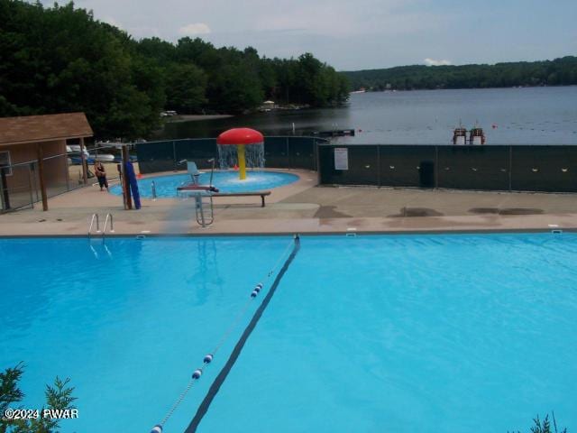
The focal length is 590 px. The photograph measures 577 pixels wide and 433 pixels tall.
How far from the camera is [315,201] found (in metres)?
20.8

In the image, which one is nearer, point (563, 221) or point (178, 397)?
point (178, 397)

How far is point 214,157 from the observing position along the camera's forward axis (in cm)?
3188

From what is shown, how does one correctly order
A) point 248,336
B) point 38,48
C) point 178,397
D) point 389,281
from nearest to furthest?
point 178,397
point 248,336
point 389,281
point 38,48

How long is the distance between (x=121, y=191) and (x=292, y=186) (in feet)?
26.0

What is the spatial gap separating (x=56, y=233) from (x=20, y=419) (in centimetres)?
1570

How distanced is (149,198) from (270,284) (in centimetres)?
1210

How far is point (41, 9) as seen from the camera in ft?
146

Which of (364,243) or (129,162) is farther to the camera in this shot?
(129,162)

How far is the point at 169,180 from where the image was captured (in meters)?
29.2

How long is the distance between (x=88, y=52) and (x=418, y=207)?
33647 millimetres

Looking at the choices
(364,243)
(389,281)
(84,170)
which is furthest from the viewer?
(84,170)

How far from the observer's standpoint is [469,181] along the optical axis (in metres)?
21.4

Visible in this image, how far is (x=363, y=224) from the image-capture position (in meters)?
17.1

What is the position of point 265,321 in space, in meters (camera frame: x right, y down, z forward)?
(-0.45, 2.06, 11.48)

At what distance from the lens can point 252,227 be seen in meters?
17.4

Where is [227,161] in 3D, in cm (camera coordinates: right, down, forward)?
(-335, -305, 3222)

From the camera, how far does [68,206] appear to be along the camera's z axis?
23.0m

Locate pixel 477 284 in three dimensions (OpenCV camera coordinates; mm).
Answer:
(4116, 1483, 12758)

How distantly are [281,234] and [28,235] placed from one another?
7.89 m

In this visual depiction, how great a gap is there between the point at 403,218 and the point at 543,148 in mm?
6389

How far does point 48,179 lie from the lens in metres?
28.0

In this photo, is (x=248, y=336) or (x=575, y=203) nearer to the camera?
(x=248, y=336)
